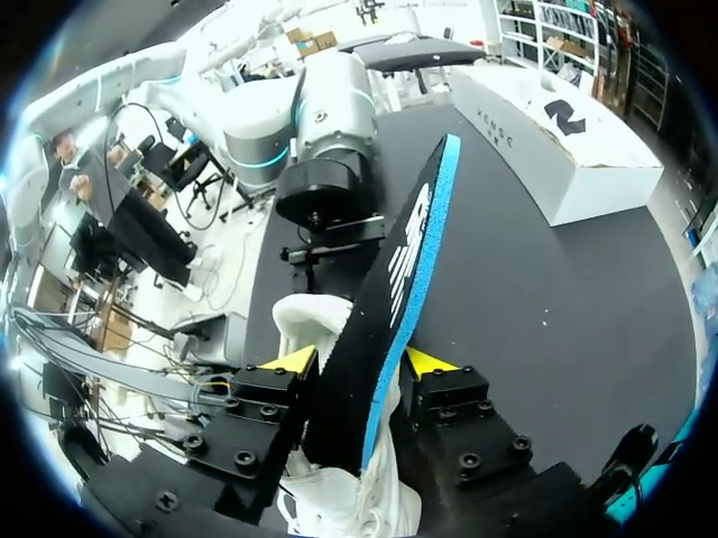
The camera sees the surface at column 201, row 272 at a depth of 5.3 ft.
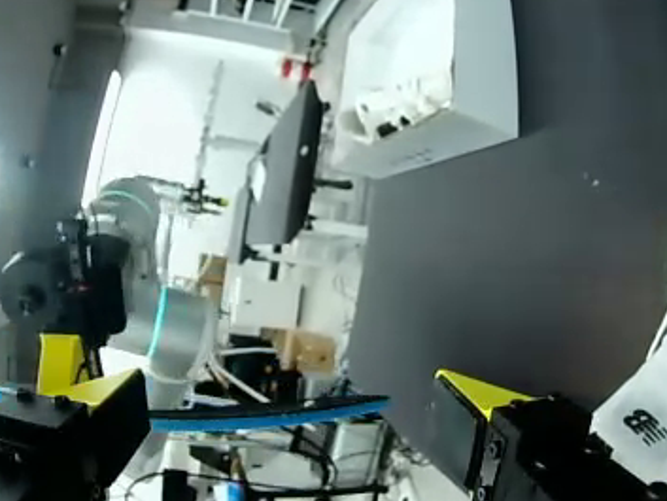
The camera sees the surface at column 257, row 44 at a depth of 14.7 ft.
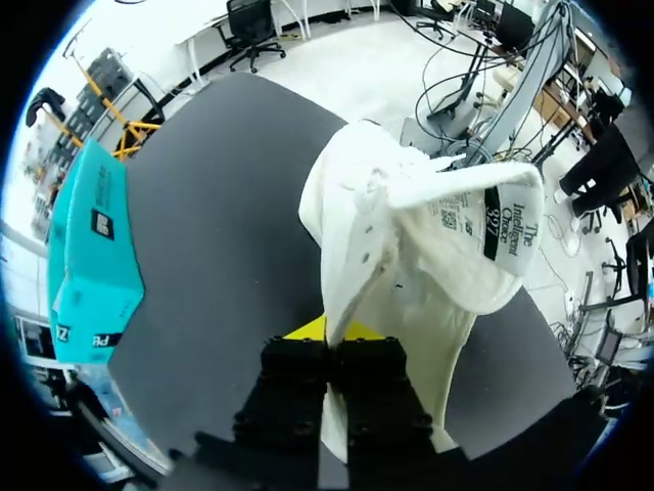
The camera sees the surface at column 215, row 179 at a depth of 0.9 ft.
